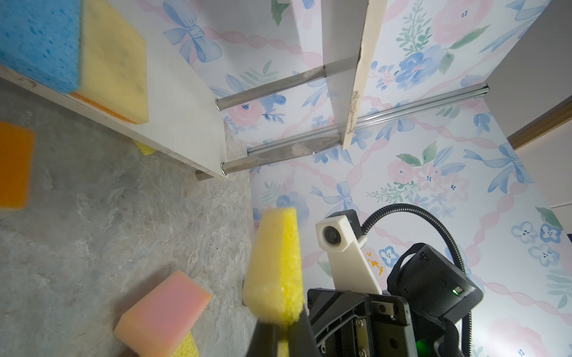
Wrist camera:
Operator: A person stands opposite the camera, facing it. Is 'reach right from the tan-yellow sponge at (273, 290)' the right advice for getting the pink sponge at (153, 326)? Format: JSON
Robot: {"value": "yes"}
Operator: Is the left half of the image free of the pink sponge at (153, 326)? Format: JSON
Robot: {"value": "no"}
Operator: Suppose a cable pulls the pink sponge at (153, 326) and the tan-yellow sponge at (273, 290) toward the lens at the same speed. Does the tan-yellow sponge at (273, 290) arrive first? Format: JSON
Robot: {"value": "yes"}
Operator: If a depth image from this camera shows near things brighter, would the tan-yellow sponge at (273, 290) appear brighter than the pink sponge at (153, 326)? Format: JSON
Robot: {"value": "yes"}
